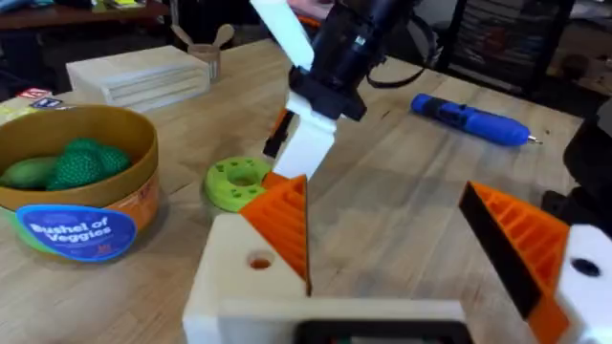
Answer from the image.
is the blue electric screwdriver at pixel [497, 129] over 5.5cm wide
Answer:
No
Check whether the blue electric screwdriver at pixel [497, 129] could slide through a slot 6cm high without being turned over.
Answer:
Yes
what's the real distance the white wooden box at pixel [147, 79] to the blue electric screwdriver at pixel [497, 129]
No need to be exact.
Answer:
59cm
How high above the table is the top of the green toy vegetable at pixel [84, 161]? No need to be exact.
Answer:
11cm
